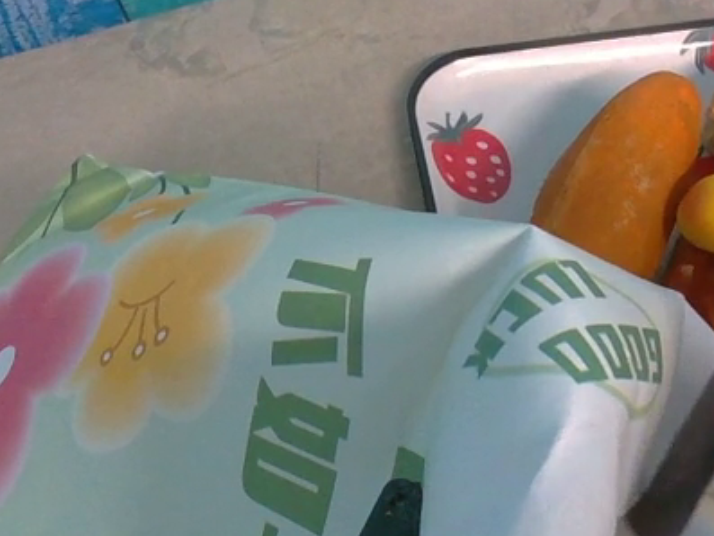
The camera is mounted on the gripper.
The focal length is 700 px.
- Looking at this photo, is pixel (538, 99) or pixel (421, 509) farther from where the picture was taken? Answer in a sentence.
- I think pixel (538, 99).
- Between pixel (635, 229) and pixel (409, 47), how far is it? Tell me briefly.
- About 20.4 centimetres.
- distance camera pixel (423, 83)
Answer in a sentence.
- It's about 40.9 centimetres away.
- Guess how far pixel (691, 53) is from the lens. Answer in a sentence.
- The depth is 41.4 centimetres.
